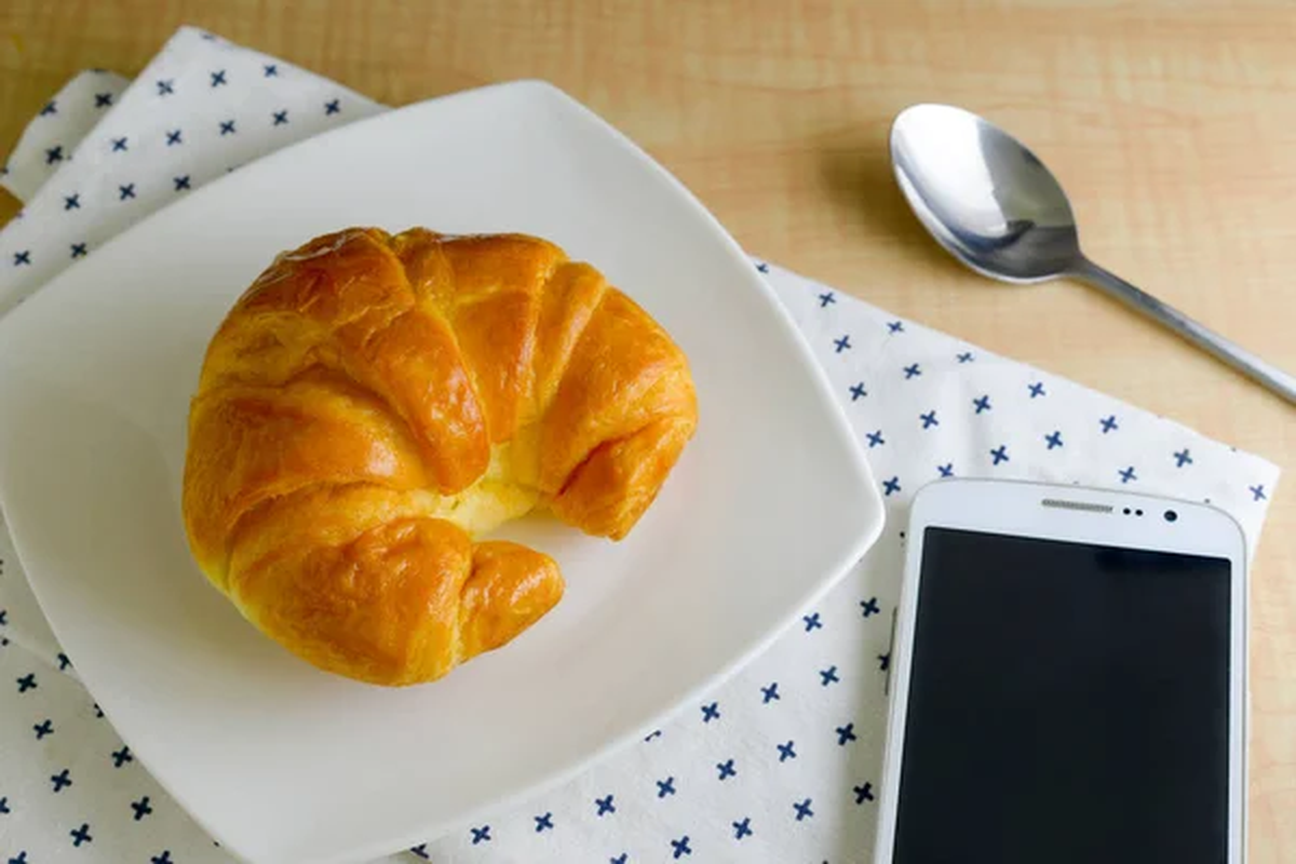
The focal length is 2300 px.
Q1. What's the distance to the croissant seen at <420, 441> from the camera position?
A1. 447 mm

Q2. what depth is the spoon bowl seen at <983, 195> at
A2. 541 mm

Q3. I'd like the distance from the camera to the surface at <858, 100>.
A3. 561 mm

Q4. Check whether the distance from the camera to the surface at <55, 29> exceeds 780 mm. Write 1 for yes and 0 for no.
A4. 0

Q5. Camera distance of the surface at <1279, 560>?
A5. 504 mm

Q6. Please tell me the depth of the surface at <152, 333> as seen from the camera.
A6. 506 mm

